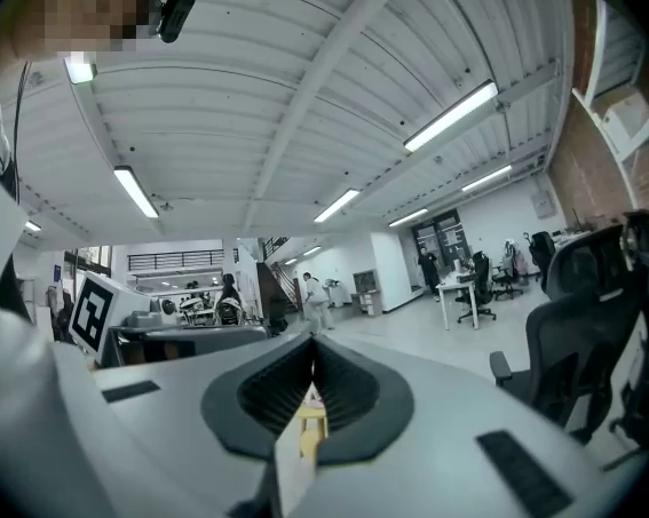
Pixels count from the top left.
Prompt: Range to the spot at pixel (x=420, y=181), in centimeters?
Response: 313.2 centimeters

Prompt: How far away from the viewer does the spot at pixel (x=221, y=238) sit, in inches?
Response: 128.1 inches

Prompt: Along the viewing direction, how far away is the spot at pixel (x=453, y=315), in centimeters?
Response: 274.7 centimeters

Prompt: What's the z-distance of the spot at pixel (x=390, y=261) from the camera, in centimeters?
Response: 450.2 centimeters

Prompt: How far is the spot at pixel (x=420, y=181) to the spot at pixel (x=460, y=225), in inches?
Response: 71.7 inches

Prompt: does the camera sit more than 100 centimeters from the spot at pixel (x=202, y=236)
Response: yes

